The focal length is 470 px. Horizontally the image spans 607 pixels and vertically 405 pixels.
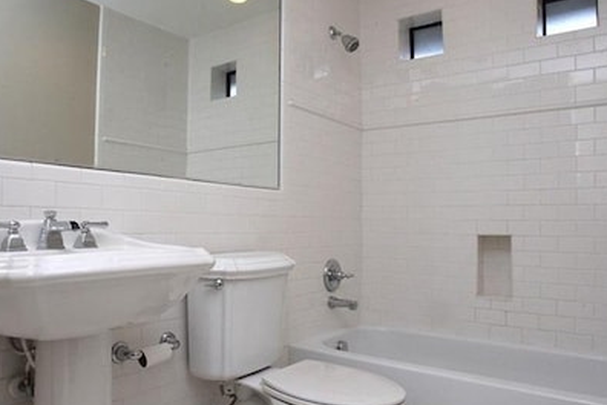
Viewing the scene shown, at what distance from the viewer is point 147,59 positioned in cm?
198

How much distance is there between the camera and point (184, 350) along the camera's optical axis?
174cm

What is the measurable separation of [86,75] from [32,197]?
0.62 meters

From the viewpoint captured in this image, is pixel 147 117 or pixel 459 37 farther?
pixel 459 37

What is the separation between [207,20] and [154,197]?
3.36ft

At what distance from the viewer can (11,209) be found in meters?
1.26

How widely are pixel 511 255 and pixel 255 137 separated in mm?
1430

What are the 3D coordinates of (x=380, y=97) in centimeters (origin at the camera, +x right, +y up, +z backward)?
(46, 62, -282)

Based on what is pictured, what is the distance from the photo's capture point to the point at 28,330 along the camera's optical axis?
3.07 feet

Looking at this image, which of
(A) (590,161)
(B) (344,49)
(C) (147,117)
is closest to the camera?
(C) (147,117)

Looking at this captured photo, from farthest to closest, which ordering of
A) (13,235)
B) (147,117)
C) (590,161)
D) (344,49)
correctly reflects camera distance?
1. (344,49)
2. (590,161)
3. (147,117)
4. (13,235)

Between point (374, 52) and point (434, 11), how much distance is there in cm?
39

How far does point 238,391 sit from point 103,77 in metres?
1.32

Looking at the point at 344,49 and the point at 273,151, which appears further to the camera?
the point at 344,49

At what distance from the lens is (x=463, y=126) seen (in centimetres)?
256

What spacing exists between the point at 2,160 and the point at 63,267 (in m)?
0.58

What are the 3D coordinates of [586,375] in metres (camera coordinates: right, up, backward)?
(1.26, -0.77, -2.13)

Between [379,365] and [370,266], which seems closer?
[379,365]

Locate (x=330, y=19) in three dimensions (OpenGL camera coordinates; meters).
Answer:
(0.15, 1.01, -2.63)

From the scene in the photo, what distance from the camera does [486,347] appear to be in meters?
2.36

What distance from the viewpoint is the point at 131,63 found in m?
1.90

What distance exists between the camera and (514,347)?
7.51 feet

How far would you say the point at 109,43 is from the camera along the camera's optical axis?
182 centimetres
